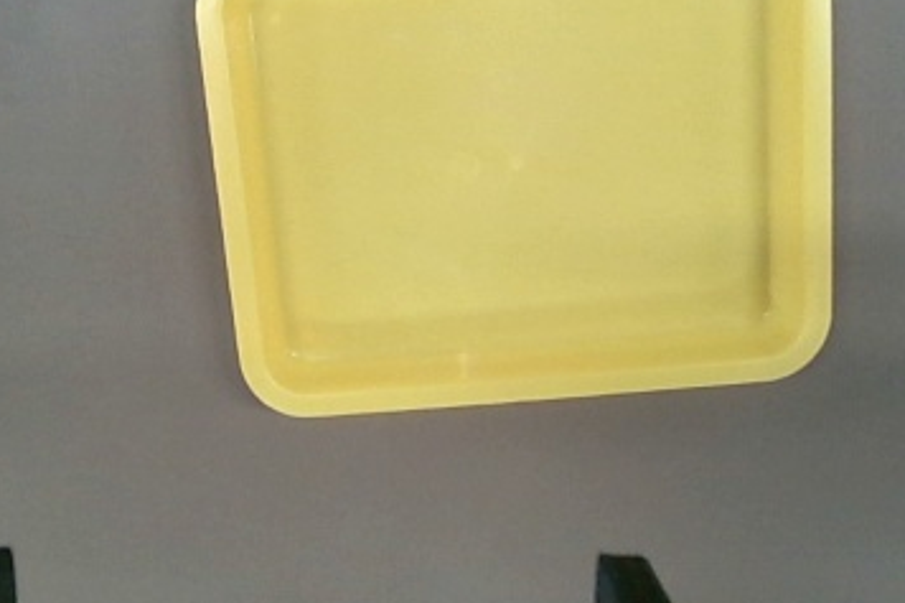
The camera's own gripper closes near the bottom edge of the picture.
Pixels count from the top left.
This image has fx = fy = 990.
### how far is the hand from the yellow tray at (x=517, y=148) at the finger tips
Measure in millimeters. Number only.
417

